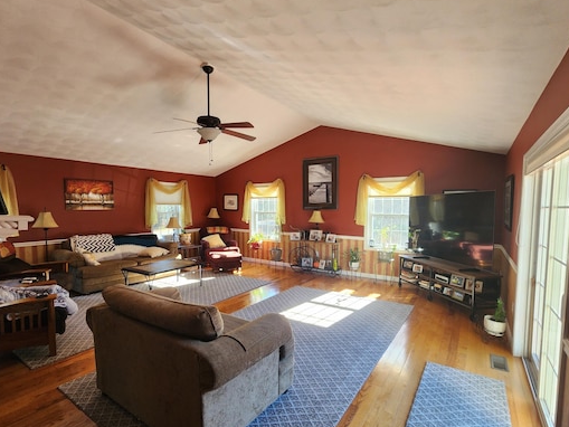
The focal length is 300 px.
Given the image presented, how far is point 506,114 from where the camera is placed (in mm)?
2752

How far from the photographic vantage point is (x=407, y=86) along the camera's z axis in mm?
2628

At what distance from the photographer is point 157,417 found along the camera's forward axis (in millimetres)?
1845

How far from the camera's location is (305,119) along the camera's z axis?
6.00 metres

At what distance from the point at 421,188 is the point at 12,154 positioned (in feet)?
22.0

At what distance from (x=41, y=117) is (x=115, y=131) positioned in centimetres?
95

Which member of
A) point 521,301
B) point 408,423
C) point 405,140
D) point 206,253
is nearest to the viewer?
point 408,423

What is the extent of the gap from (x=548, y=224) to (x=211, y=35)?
10.2ft

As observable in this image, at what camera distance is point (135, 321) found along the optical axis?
1.96 metres

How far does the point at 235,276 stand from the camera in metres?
6.05

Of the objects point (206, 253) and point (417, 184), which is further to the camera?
point (206, 253)

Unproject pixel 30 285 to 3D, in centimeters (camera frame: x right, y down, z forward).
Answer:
(-297, 85, 349)

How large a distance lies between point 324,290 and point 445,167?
113 inches

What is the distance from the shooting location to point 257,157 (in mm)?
7437

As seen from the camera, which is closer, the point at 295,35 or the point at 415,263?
the point at 295,35

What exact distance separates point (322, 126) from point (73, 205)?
5.05m

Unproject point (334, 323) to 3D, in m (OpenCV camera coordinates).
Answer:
(0.61, 1.35, 3.66)

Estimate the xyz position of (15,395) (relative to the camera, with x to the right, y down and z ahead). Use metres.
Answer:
(-2.07, 1.40, 2.26)

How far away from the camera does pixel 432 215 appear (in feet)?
15.0

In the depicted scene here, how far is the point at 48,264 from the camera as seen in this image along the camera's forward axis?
14.7 ft

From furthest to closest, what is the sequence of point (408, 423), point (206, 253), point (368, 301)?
point (206, 253) > point (368, 301) > point (408, 423)

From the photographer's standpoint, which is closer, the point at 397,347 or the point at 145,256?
the point at 397,347

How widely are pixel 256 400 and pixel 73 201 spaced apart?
5.37 metres
